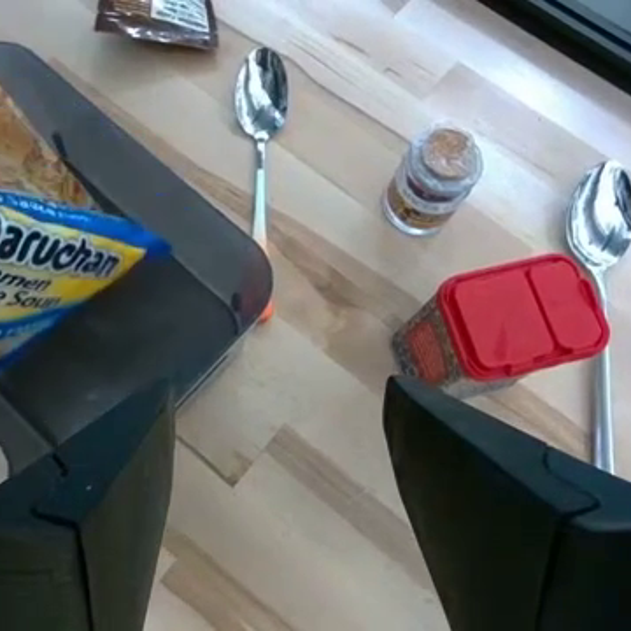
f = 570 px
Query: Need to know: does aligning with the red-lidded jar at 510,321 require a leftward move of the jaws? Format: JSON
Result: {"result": false}
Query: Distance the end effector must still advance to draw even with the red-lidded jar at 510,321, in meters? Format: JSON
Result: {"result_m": 0.127}
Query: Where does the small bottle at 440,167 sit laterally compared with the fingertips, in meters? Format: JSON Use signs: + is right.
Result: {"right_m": 0.093}
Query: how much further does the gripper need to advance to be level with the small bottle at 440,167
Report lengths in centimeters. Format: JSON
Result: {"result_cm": 20.3}
